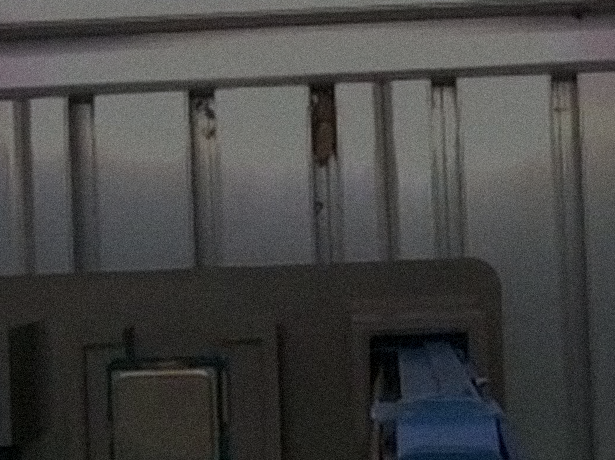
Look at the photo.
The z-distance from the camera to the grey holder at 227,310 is 300 millimeters.
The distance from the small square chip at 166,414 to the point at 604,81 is 176 millimeters.
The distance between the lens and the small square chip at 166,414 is 291 millimeters.
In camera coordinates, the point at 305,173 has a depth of 309 millimeters.
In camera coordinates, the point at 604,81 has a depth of 302 millimeters.
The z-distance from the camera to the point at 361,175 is 308 millimeters.
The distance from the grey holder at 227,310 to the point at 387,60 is 97 millimeters.
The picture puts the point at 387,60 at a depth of 307 millimeters.
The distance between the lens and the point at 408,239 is 306 millimeters.
